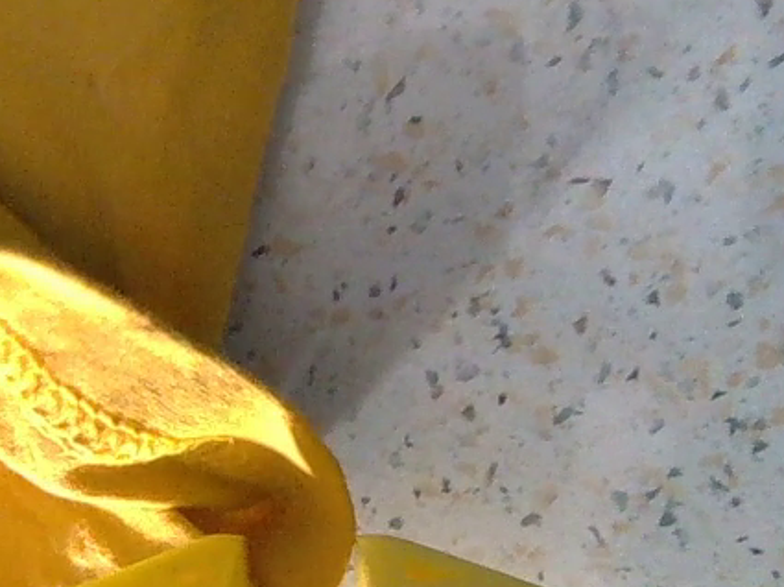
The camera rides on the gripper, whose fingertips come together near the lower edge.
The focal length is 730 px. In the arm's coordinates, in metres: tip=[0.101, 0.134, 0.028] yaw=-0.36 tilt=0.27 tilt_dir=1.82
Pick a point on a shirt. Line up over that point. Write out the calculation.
Shirt: pixel (159, 408)
Going straight down, the gripper lands at: (308, 546)
Error right in the picture ≈ -0.018 m
Error up in the picture ≈ 0.020 m
Picture right, in the arm's axes = (cos(yaw), sin(yaw)) = (cos(-0.36), sin(-0.36)) = (0.936, -0.352)
Picture up, in the arm's axes = (-sin(yaw), cos(yaw)) = (0.352, 0.936)
Move = error right × picture right + error up × picture up = -0.018 × (0.936, -0.352) + 0.020 × (0.352, 0.936) = (-0.010, 0.025) m
Target = tip + move = (0.101, 0.134) + (-0.010, 0.025) = (0.091, 0.159) m
Distance to move = √((-0.010)² + 0.025²) = 0.027 m
Already lined up (within 0.02 m)? 0.027 ≥ 0.02, so no
